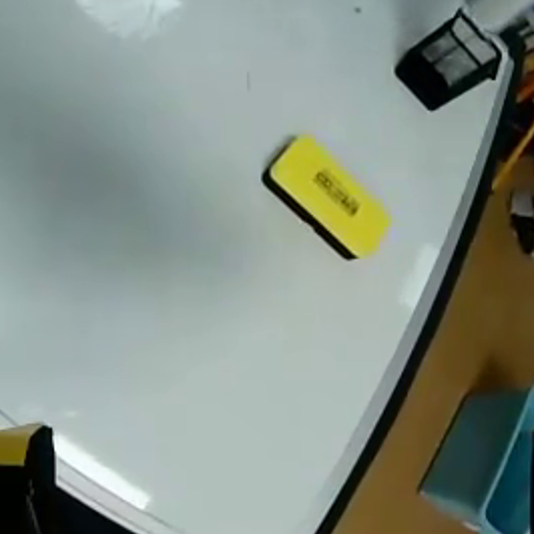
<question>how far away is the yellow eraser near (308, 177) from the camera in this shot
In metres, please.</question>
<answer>It's 0.337m away.</answer>
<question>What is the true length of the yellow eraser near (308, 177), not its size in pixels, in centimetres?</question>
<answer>Roughly 11.0cm.</answer>
